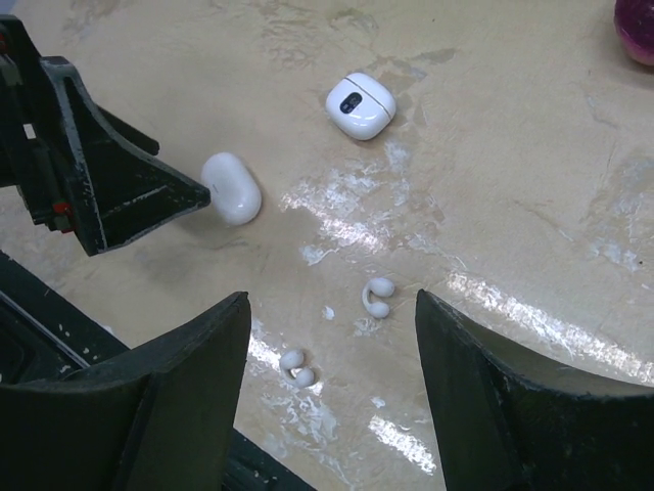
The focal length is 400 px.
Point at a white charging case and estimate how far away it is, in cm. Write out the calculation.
Position in the image: (360, 104)
Edges: (339, 127), (381, 85)
Apparent size = sqrt((381 - 339)^2 + (127 - 85)^2) = 59 px
Real size ≈ 4.4 cm
Distance from the camera = focal length * real size / apparent size = 400 * 4.4 / 59 = 29.8 cm
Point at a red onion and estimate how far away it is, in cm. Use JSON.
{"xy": [627, 20], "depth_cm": 25.1}
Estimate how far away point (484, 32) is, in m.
0.31
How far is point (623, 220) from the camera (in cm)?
25.3
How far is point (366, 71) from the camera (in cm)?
33.7
